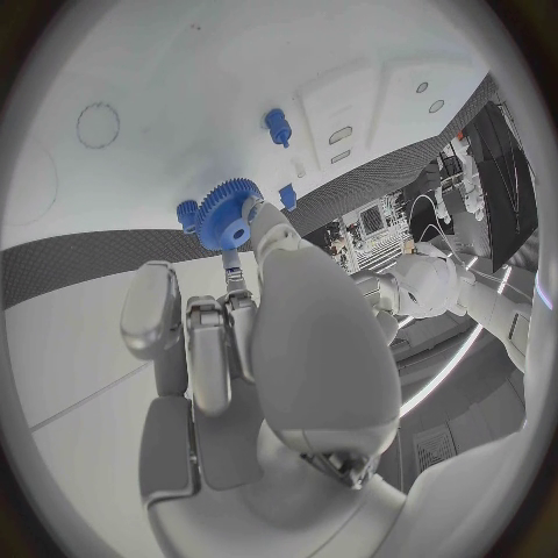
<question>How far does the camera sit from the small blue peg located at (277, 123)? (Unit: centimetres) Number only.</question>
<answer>8.6</answer>
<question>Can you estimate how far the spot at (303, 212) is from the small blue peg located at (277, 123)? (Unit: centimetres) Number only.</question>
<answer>27.3</answer>
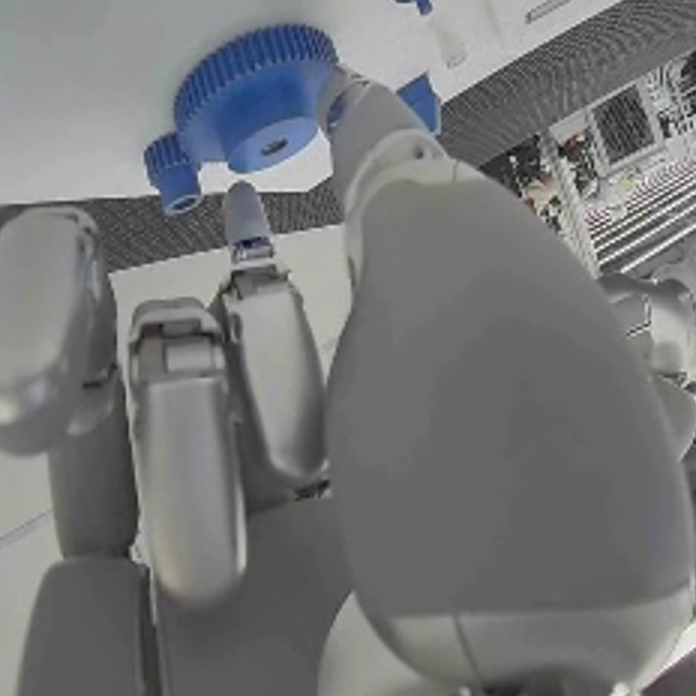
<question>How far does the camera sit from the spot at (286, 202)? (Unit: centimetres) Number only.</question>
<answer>32.0</answer>
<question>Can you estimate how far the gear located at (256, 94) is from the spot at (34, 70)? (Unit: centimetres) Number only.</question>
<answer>6.4</answer>
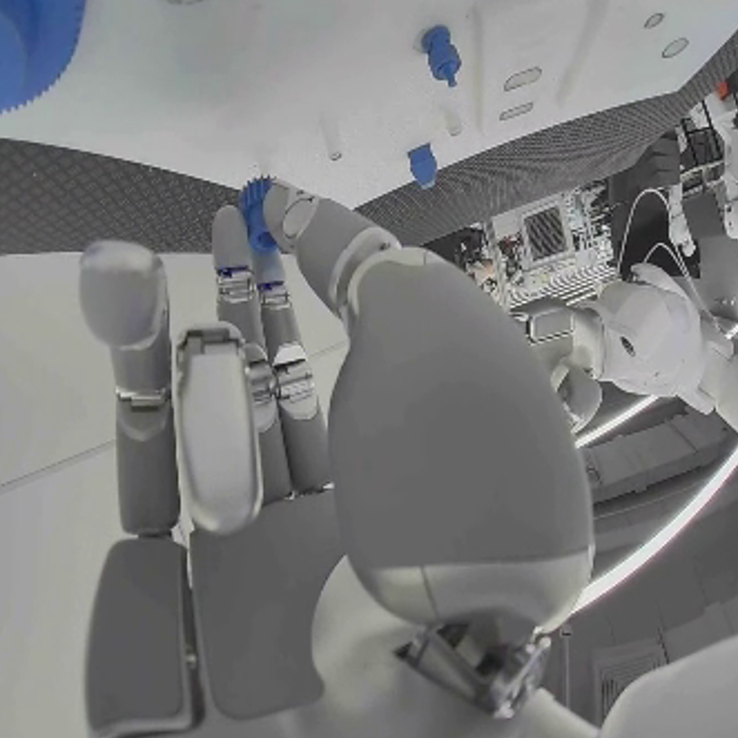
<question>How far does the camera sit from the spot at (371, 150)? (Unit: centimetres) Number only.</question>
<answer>19.5</answer>
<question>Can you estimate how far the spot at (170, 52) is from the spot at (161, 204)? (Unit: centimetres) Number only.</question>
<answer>11.8</answer>
